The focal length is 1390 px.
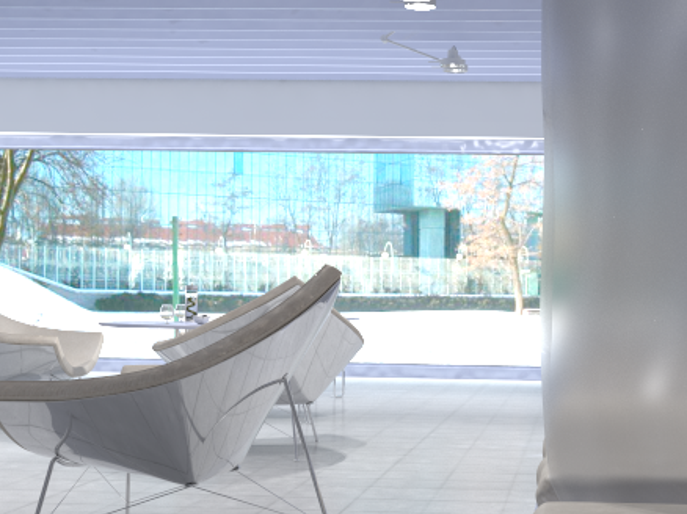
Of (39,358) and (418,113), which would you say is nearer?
(39,358)

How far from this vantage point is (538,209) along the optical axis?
1317cm

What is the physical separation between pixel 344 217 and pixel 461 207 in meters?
1.13

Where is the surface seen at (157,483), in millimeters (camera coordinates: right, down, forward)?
(-661, 811, 5017)

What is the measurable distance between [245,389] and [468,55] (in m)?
7.39

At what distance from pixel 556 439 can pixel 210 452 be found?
5.14ft

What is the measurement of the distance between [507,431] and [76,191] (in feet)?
25.8

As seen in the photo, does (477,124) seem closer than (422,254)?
Yes

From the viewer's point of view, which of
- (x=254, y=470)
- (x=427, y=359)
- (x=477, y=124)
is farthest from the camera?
(x=427, y=359)

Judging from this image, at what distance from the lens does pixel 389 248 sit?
44.0 ft

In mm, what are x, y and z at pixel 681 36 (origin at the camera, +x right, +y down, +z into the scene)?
(493, -322, 2027)

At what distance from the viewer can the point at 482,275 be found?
1325cm

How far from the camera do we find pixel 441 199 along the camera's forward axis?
13339 millimetres

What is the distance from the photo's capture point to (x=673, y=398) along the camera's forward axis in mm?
2004

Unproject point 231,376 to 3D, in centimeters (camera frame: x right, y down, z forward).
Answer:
(-26, 28, 332)

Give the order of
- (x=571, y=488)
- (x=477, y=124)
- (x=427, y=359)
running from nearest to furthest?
1. (x=571, y=488)
2. (x=477, y=124)
3. (x=427, y=359)

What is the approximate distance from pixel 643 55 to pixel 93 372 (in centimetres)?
1046

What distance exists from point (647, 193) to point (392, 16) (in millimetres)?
7251

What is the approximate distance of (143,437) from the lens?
331cm

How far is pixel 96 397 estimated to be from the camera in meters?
3.22

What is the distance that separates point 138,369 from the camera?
408cm

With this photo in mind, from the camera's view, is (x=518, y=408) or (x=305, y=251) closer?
(x=518, y=408)

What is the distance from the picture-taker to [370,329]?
44.0 ft
